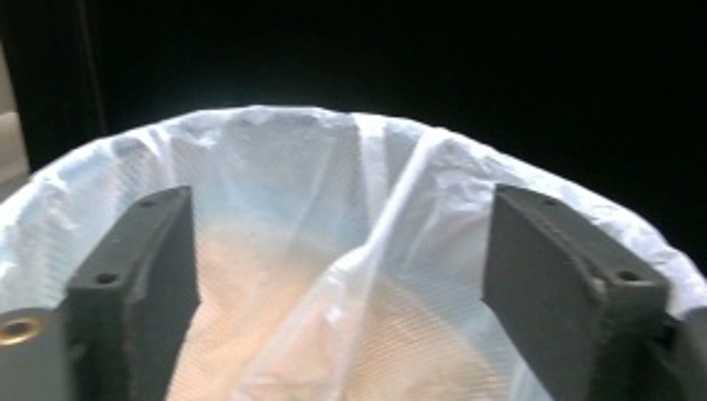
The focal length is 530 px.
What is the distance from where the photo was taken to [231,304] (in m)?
0.287

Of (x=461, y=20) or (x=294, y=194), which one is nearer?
(x=294, y=194)

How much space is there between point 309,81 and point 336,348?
41.93 inches

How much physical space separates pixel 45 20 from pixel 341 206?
50.22 inches

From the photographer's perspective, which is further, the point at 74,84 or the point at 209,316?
the point at 74,84

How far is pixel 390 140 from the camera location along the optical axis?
268mm

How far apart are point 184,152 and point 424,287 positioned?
0.146m

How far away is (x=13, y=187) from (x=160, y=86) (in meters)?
0.661

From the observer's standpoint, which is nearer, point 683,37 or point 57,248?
point 57,248

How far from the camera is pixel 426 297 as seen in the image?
0.296m

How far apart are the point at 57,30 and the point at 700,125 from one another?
4.686 feet

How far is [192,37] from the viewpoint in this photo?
4.475 feet

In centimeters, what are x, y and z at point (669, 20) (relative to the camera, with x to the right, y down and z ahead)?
(54.3, -31.3, 98.0)

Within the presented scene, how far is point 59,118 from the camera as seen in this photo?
1.381 meters

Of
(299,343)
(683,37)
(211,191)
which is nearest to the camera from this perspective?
(211,191)

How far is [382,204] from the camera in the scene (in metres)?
0.280

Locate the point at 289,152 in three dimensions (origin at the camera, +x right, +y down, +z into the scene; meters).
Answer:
(-0.033, -0.024, 0.266)

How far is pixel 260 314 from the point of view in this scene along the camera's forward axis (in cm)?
29.8

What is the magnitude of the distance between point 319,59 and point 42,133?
2.575 ft

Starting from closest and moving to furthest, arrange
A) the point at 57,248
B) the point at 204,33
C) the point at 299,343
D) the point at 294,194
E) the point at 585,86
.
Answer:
1. the point at 57,248
2. the point at 294,194
3. the point at 299,343
4. the point at 585,86
5. the point at 204,33

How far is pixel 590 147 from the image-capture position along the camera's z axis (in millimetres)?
1122

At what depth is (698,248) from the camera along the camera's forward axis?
1.120 metres

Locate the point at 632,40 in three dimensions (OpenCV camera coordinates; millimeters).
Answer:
(498, -290, 1012)
